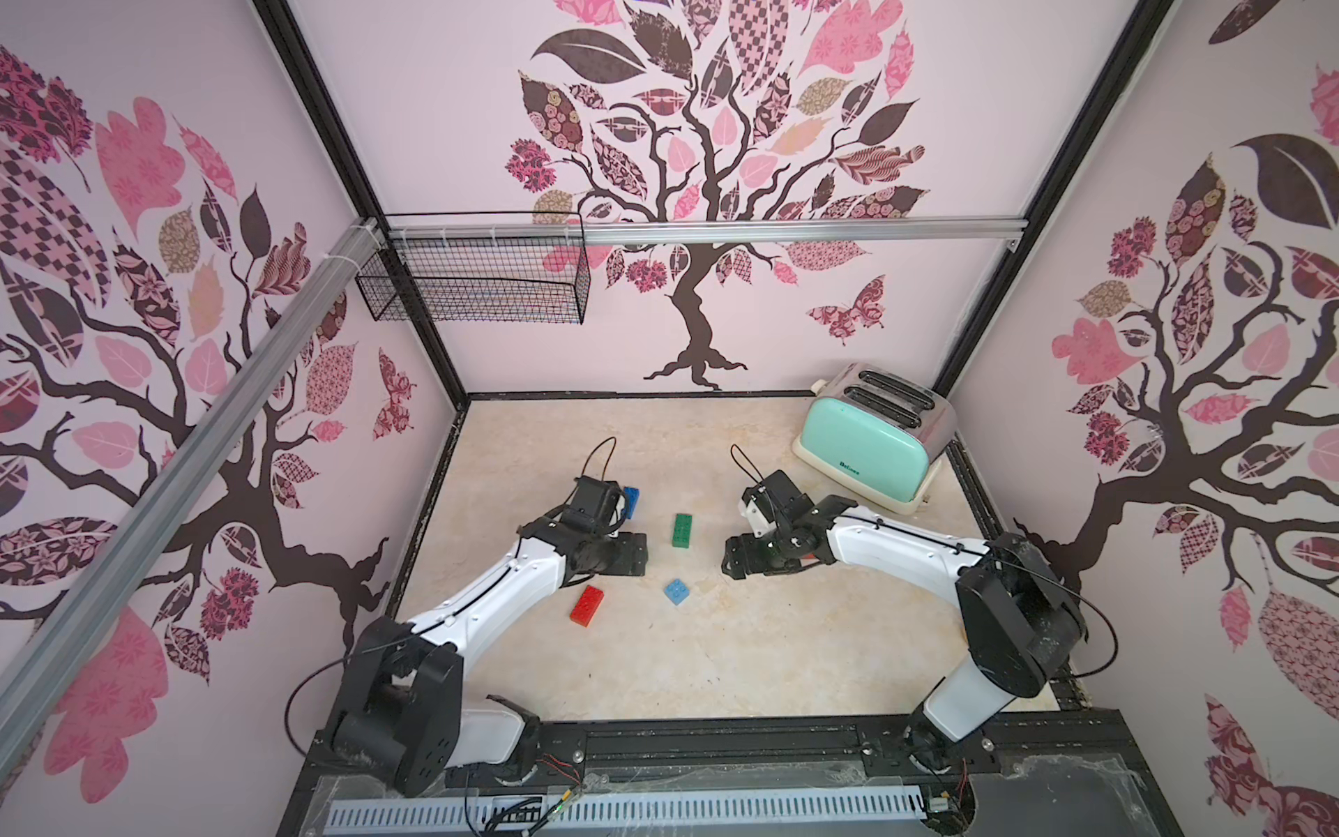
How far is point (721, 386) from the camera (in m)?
1.270
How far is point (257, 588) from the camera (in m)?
0.677
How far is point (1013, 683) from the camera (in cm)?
47.4
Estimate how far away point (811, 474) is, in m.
1.086
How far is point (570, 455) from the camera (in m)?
1.121
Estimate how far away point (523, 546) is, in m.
0.586
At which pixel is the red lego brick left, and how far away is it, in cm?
(584, 611), 88.0 cm
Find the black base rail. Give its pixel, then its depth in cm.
(1074, 755), 75.5 cm
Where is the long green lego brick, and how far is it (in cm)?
(683, 526), 99.1 cm
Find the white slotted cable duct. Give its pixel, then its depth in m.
(899, 805), 0.718 m
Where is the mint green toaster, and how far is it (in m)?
(885, 436), 0.925 m
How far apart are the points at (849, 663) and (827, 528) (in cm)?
34.6
